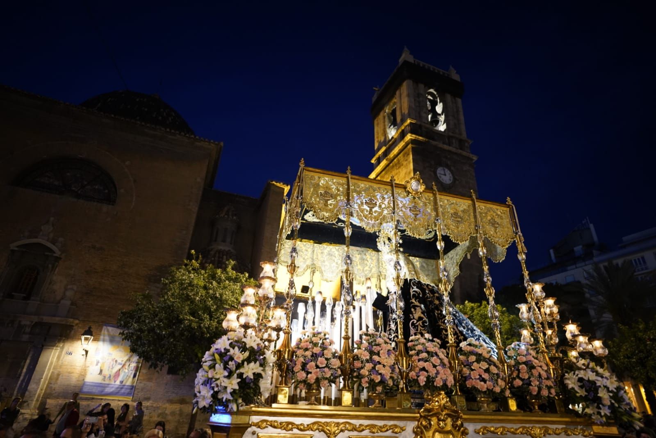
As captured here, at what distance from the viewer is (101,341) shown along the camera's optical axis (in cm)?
1363

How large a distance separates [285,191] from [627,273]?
20.2m

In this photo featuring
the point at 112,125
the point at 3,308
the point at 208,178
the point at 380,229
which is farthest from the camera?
the point at 208,178

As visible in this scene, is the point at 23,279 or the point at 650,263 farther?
the point at 650,263

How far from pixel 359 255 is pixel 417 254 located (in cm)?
171

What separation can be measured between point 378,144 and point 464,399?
994 inches

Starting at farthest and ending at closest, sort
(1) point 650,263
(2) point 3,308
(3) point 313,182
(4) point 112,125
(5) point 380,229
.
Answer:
(1) point 650,263 > (4) point 112,125 > (2) point 3,308 > (5) point 380,229 > (3) point 313,182

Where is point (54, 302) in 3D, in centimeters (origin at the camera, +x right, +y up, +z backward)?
(-1055, -324, -1396)

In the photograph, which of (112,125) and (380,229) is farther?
(112,125)

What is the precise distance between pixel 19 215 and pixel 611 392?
19.6 metres

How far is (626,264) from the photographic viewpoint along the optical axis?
21328 millimetres

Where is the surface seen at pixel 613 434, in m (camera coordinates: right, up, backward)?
(4.11, -3.11, -5.22)

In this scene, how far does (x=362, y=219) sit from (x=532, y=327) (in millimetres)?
8961

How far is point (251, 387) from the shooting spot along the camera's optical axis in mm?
4164

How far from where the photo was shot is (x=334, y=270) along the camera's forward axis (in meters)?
10.2

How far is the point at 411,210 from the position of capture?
764cm

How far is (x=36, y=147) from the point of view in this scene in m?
16.2

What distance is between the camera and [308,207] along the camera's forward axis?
270 inches

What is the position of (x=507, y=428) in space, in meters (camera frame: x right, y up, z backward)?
(2.43, -2.84, -4.90)

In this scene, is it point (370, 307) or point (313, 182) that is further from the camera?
point (370, 307)

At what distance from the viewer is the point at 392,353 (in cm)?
522

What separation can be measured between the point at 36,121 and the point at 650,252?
39794 mm

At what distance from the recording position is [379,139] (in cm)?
2889
